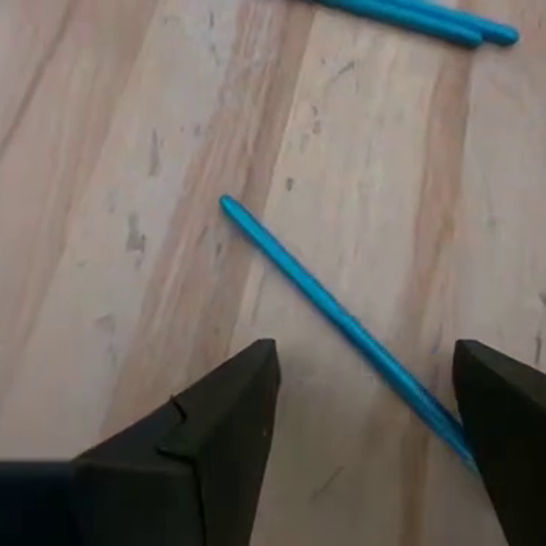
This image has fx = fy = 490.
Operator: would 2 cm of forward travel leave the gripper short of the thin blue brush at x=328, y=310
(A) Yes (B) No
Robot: (B)
